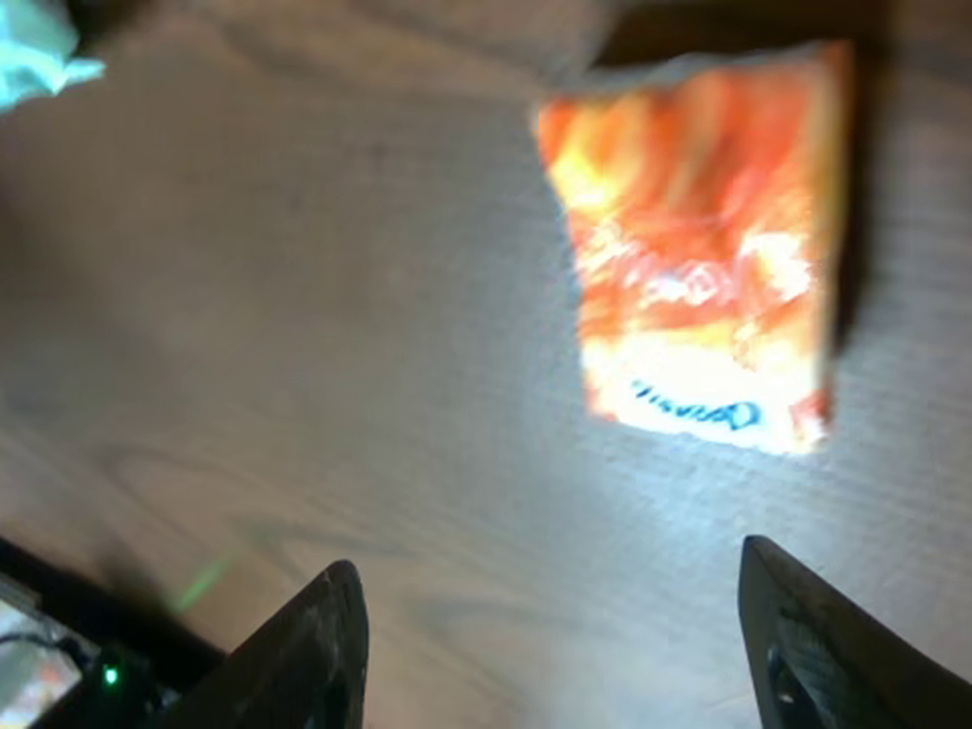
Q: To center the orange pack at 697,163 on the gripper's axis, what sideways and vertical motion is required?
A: right by 1.1 inches, up by 2.2 inches
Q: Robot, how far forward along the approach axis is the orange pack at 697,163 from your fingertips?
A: about 1.6 inches
